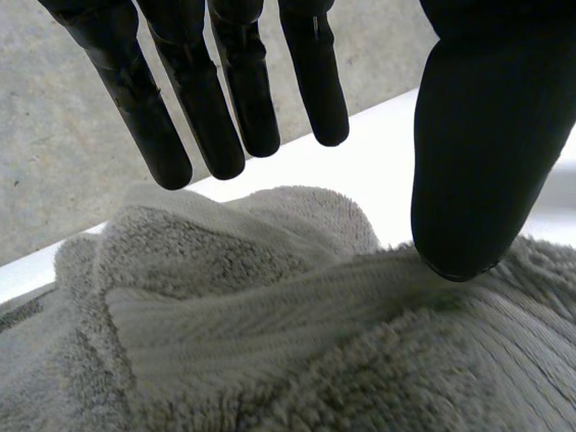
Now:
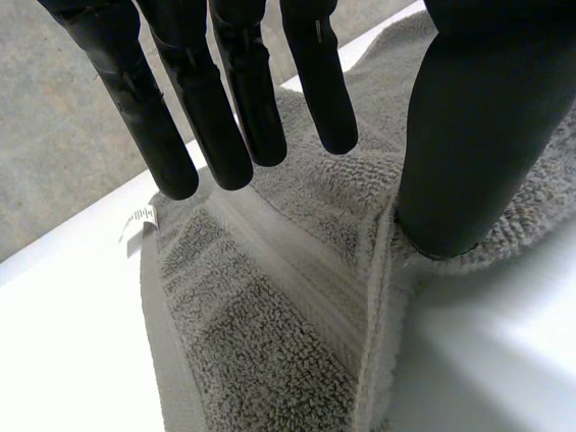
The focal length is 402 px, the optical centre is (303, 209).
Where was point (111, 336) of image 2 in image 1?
out of view
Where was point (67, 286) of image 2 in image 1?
out of view
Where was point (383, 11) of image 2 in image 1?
[292, 132]
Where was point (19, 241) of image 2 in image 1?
out of view
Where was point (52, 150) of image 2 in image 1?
out of view
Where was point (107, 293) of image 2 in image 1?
out of view
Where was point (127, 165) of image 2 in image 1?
out of view
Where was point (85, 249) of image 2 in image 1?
out of view
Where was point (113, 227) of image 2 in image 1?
out of view
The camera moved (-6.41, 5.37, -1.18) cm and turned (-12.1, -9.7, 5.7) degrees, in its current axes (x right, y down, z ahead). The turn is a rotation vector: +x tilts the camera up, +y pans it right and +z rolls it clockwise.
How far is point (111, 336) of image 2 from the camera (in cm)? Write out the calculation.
Match in image 1: out of view, so can't triangulate
Estimated depth ≈ 28.9 cm
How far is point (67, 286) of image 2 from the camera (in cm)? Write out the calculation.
Match in image 1: out of view, so can't triangulate
Estimated depth ≈ 39.6 cm
